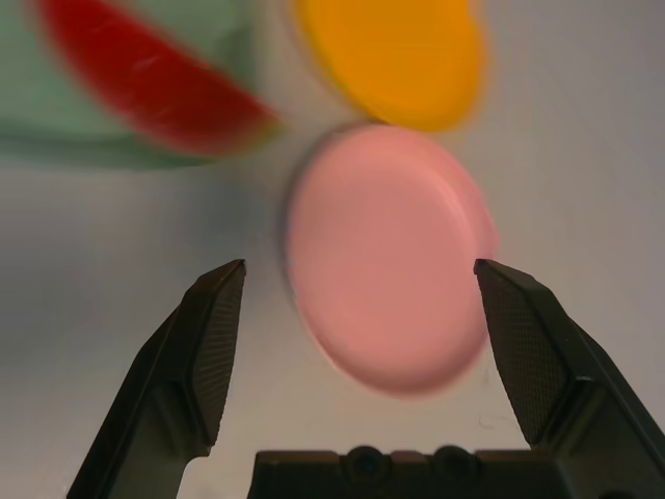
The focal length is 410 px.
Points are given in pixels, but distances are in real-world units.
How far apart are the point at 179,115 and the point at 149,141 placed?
0.025 m

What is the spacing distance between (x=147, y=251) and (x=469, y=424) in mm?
263

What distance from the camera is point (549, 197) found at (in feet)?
1.324

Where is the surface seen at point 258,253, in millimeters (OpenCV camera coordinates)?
(-43, 3, 258)

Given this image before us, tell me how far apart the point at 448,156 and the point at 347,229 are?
0.110 meters

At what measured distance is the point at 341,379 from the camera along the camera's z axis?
0.271 meters

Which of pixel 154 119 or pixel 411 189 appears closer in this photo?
pixel 154 119

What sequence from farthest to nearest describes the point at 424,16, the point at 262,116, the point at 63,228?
the point at 424,16, the point at 262,116, the point at 63,228

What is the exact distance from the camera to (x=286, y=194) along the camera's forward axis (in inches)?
10.75

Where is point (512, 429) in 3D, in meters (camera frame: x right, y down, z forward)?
(0.153, 0.149, 0.334)

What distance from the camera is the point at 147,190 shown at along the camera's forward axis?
9.09 inches

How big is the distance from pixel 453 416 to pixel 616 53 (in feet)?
1.640

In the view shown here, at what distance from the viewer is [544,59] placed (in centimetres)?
43.4

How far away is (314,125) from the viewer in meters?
0.290

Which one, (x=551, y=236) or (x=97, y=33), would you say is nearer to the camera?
(x=97, y=33)

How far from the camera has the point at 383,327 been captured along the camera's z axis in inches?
11.27

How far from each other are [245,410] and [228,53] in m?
0.224

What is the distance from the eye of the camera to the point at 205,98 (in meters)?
0.254

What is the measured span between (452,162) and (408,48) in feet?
0.340

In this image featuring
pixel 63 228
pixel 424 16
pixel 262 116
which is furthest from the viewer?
pixel 424 16

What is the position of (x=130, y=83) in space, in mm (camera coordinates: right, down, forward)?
(-113, -95, 233)

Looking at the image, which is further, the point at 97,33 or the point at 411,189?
the point at 411,189

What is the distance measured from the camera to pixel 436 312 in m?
0.310
